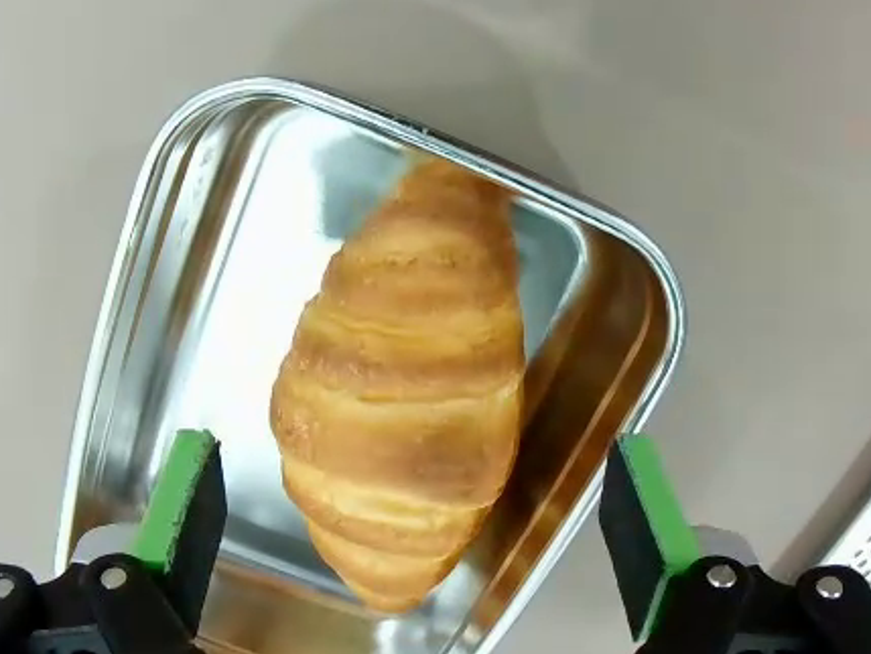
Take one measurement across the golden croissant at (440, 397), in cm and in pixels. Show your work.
Real size ≈ 6.5 cm
Edges: (294, 336), (520, 430)
Size in the image = √((520 - 294)² + (430 - 336)²) = 245 px
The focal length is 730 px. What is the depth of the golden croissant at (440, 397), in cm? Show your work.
Depth = focal length · real size / size in the image = 730 · 6.5 / 245 = 19.4 cm
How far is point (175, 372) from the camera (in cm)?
22.1
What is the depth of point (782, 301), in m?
0.213
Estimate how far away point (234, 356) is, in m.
0.222
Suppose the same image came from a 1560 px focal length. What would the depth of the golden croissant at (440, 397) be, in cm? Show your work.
Depth = focal length · real size / size in the image = 1560 · 6.5 / 245 = 41.4 cm
